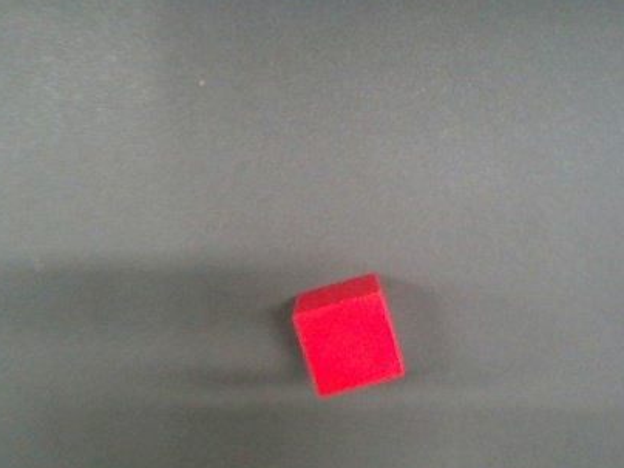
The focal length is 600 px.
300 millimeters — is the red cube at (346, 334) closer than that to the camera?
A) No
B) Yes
B) Yes
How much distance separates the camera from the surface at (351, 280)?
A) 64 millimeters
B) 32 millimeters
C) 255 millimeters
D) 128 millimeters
C) 255 millimeters
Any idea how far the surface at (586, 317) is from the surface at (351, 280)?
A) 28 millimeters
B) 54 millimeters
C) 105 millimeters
C) 105 millimeters
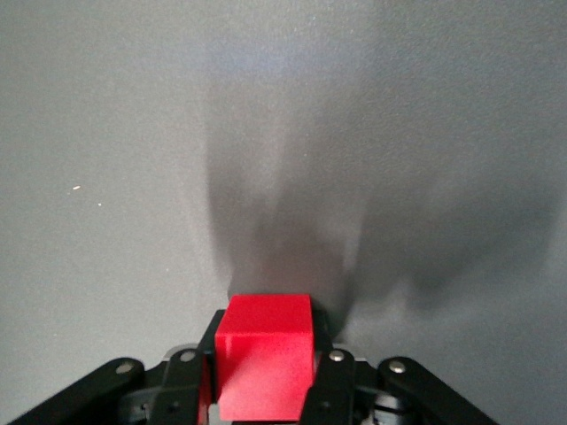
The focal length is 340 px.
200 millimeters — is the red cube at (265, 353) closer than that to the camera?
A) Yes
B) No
A) Yes
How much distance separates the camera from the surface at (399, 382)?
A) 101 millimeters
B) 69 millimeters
A) 101 millimeters
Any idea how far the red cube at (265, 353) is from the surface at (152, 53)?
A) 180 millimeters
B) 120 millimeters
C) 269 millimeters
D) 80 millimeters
B) 120 millimeters
